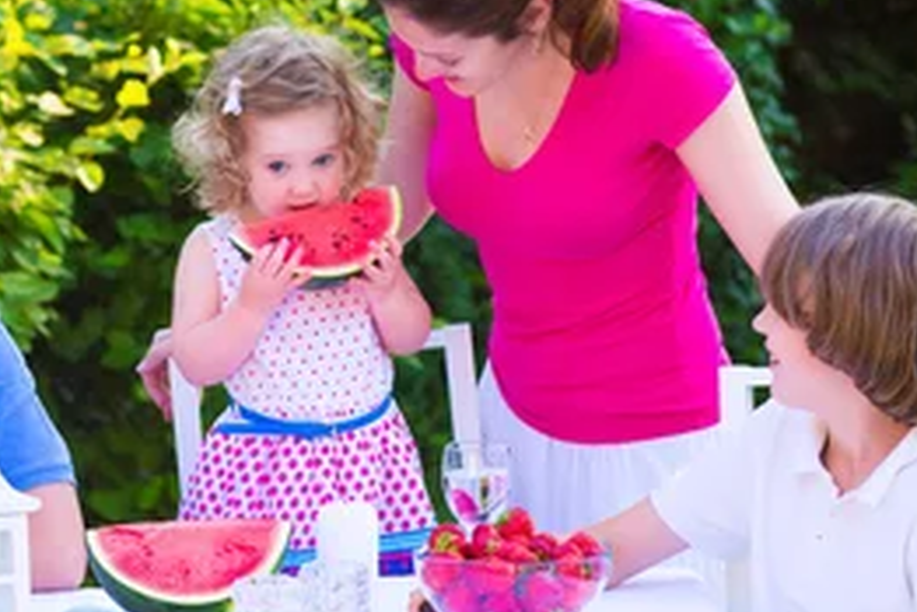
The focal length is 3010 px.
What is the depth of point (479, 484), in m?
3.732
